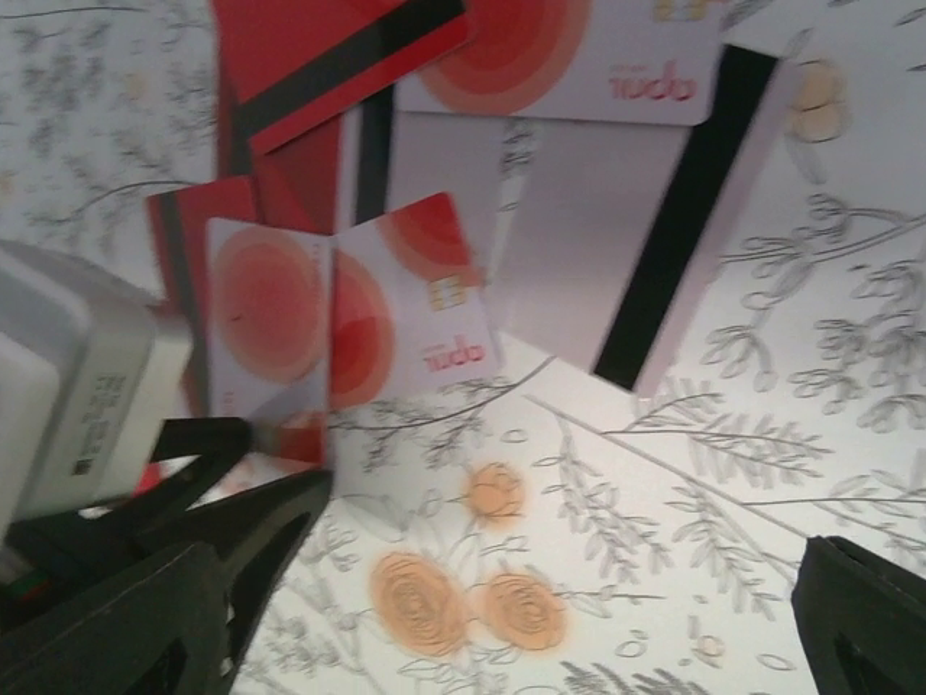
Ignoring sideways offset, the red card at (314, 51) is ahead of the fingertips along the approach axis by 5 inches.
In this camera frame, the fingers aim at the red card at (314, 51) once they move up.
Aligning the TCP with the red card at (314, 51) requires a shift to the left.
